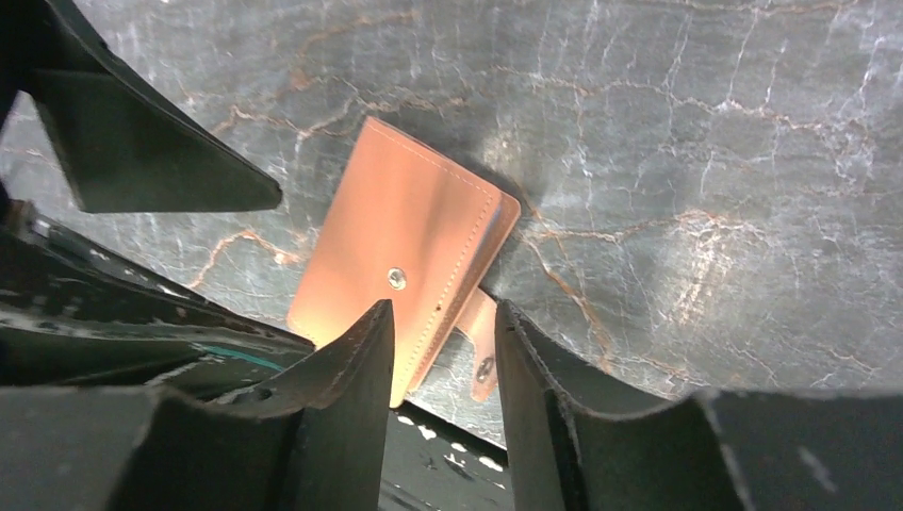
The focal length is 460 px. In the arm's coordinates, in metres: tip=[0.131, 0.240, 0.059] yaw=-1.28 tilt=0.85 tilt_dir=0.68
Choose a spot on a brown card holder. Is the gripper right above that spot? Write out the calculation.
Brown card holder: pixel (422, 220)
Where the gripper would land: (496, 282)
Offset right in the picture ≈ -0.022 m
Offset up in the picture ≈ 0.027 m
Picture right, in the arm's axes = (cos(yaw), sin(yaw)) = (cos(-1.28), sin(-1.28)) = (0.287, -0.958)
Picture up, in the arm's axes = (-sin(yaw), cos(yaw)) = (0.958, 0.287)
Move = offset right × picture right + offset up × picture up = -0.022 × (0.287, -0.958) + 0.027 × (0.958, 0.287) = (0.020, 0.029) m
New position = tip + move = (0.131, 0.240) + (0.020, 0.029) = (0.151, 0.269) m
Distance to move = √(0.020² + 0.029²) = 0.035 m
Lined up (within 0.02 m)? 0.035 ≥ 0.02, so no
